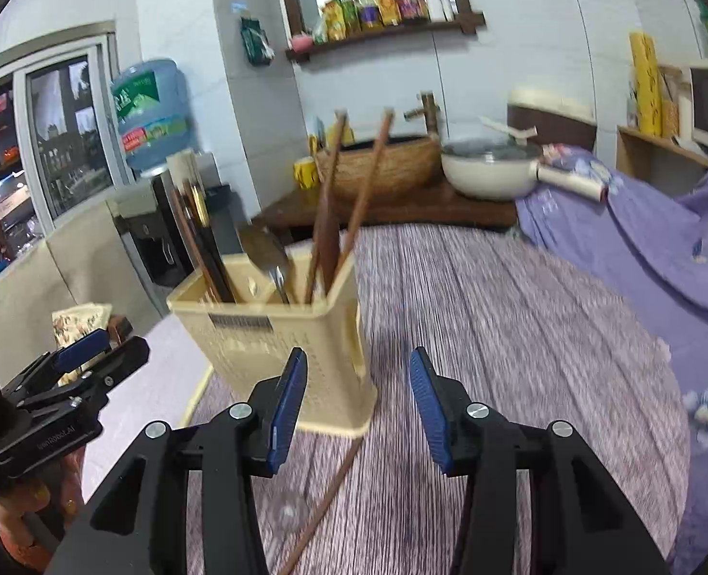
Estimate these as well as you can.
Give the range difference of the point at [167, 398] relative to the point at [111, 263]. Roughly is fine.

-540 mm.

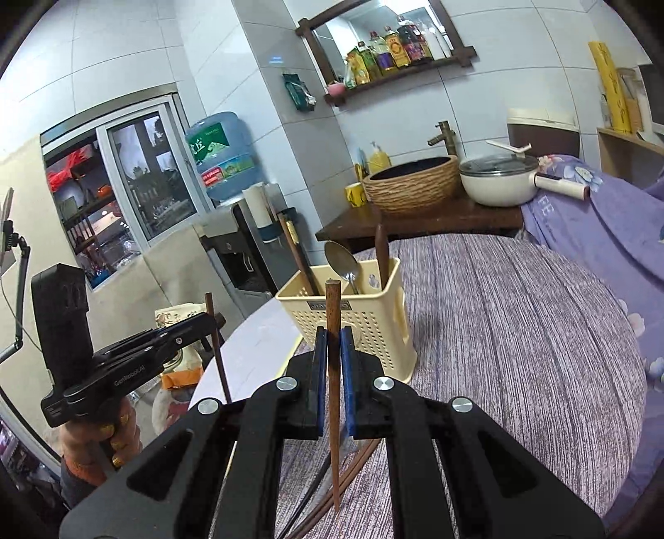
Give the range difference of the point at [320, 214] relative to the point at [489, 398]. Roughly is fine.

875 mm.

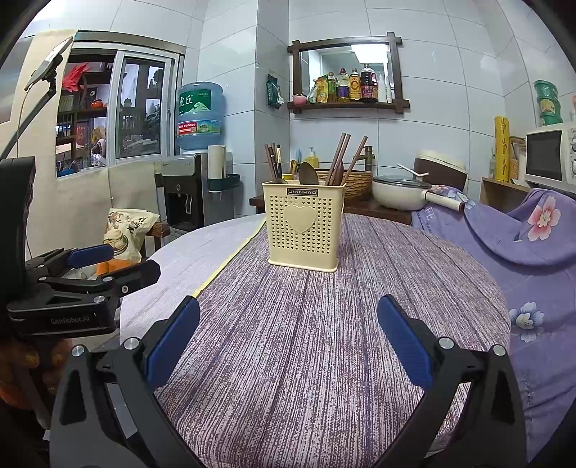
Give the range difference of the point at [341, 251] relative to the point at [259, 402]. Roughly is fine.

322 mm.

